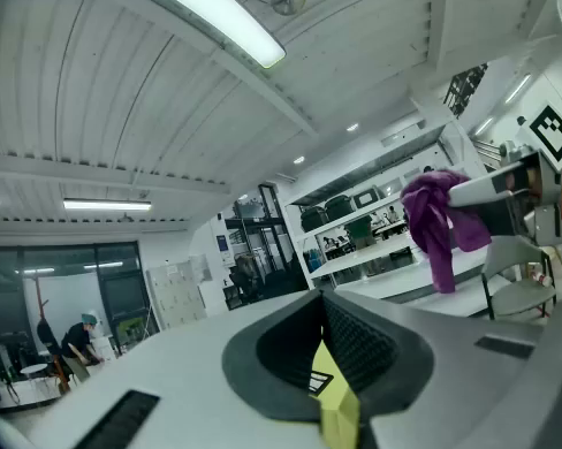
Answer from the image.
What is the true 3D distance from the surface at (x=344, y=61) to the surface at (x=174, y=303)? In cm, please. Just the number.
463
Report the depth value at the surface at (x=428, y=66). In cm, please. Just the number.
118
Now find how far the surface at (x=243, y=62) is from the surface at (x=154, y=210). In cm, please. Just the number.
328
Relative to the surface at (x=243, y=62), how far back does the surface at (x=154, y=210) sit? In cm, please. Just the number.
222
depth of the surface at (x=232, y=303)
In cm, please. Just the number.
421
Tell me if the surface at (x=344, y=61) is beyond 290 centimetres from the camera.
no
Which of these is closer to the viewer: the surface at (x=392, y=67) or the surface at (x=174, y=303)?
surface at (x=392, y=67)
